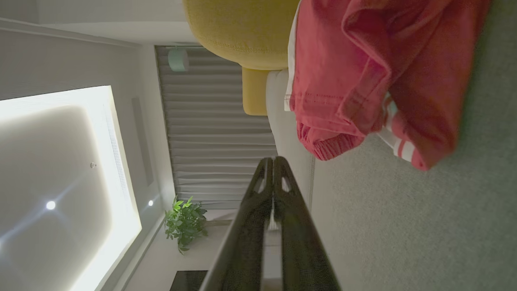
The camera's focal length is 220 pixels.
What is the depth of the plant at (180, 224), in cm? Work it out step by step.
Real size ≈ 70.0 cm
Endpoints: (167, 235), (202, 208)
Size in pixels = √((202 − 167)² + (235 − 208)²) = 44 px
Depth = focal length × real size ÷ size in pixels = 220 × 70.0 ÷ 44 = 350.0 cm
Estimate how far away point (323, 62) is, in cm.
15.7
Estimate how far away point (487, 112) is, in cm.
11.2
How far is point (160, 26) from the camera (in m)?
1.877
